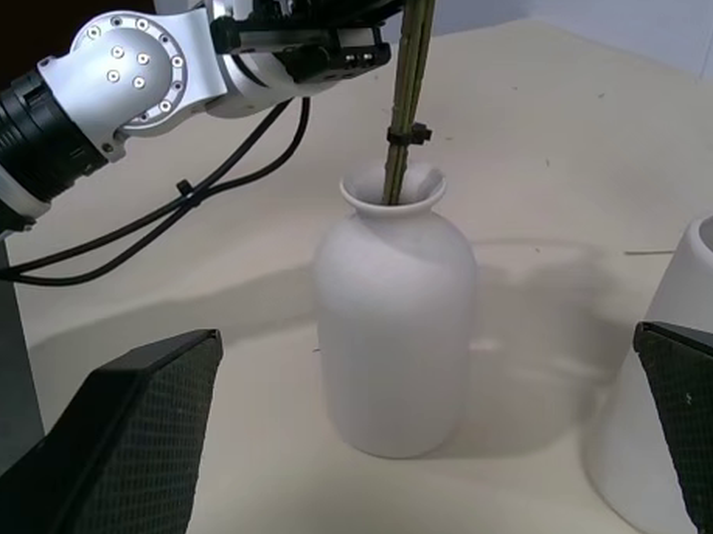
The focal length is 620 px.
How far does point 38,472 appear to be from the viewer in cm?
6.1

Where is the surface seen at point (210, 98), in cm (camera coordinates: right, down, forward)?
(-6.9, -8.0, 29.8)

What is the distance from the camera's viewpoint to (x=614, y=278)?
41.5cm

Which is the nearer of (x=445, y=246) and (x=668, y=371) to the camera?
(x=668, y=371)

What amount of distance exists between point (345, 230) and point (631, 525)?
0.185 m

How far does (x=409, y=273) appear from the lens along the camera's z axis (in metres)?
0.251

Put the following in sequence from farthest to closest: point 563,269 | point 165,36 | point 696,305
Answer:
1. point 563,269
2. point 165,36
3. point 696,305

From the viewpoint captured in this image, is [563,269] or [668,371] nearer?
[668,371]

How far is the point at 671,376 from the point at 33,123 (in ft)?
0.931

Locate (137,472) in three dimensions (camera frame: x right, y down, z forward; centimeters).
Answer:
(-2.4, 2.3, 6.8)

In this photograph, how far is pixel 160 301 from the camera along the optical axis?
0.410 m

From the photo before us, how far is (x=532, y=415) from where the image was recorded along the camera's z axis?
0.323 meters

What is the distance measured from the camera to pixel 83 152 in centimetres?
29.6

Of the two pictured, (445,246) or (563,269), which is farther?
(563,269)

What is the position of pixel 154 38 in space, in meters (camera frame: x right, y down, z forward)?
(-0.091, -0.103, 0.284)

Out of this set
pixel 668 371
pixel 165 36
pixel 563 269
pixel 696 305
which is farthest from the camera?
pixel 563 269

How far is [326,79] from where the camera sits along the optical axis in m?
0.283

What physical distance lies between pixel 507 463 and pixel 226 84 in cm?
22.8

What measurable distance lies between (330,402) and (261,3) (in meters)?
0.186

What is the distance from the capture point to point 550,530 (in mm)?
267

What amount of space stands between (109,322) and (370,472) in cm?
20.2

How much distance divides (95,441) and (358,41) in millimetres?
229

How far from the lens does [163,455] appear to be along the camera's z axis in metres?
0.076
